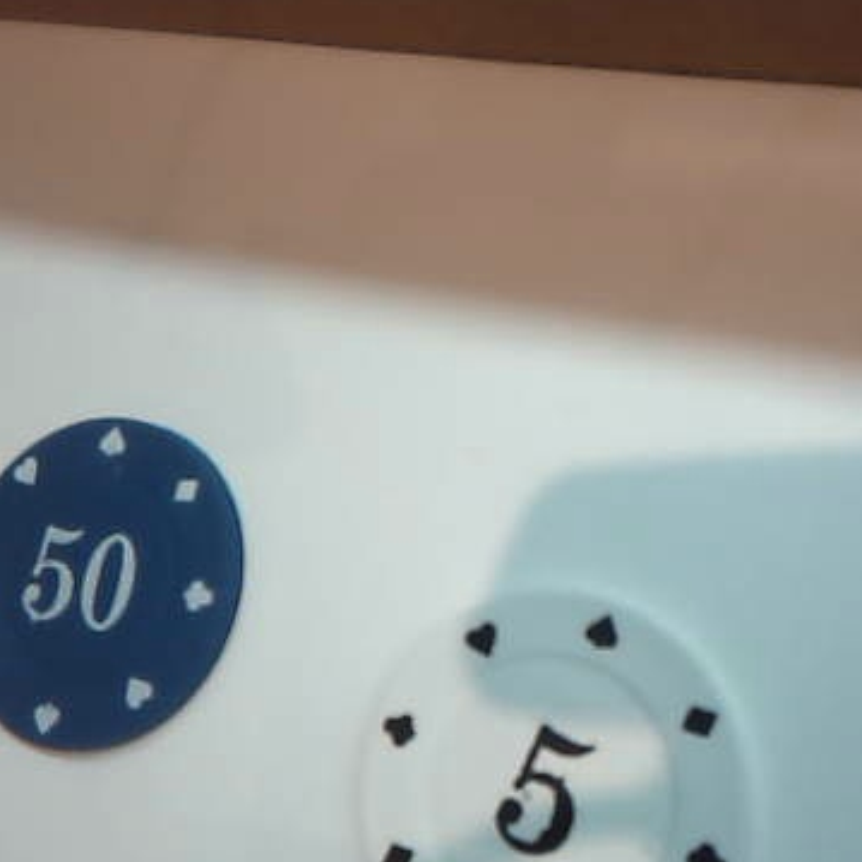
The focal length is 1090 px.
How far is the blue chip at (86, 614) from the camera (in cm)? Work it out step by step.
Real span ≈ 3.9 cm
Edge pixels: (43, 744), (150, 425)
Span in the image = √((150 − 43)² + (744 − 425)²) = 336 px
Distance from the camera = focal length × real span / span in the image = 1090 × 3.9 / 336 = 12.7 cm
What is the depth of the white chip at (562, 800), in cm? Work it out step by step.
Real span ≈ 3.8 cm
Edge pixels: (366, 800), (740, 800)
Span in the image = 740 − 366 = 374 px
Distance from the camera = focal length × real span / span in the image = 1090 × 3.8 / 374 = 11.1 cm
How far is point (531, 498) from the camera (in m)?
0.11
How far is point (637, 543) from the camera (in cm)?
10.9
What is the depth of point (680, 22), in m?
0.11
